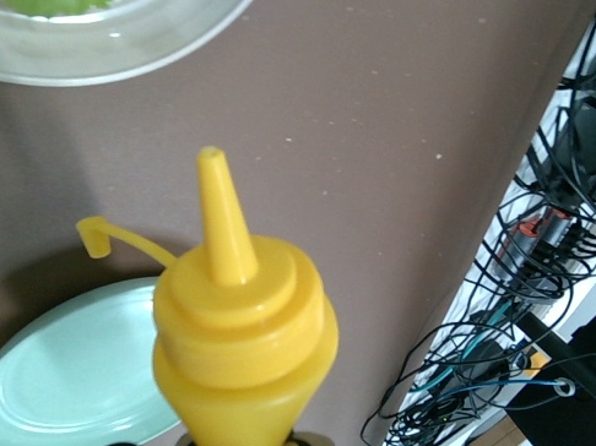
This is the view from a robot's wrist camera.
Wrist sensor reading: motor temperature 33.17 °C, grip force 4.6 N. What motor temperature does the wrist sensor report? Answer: 33.17 °C
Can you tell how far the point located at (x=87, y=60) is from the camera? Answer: Approx. 19.9 centimetres.
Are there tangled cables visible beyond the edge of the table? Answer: Yes, many tangled cables are visible beyond the table's edge.
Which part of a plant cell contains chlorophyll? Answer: The chloroplast.
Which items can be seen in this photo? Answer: A yellow squeeze bottle, a pale turquoise dish, a whitish dish holding something green, a brown tabletop and tangled cables.
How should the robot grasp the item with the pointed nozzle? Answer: It should grip the body gently and keep it upright, so that any contents are not squeezed out.
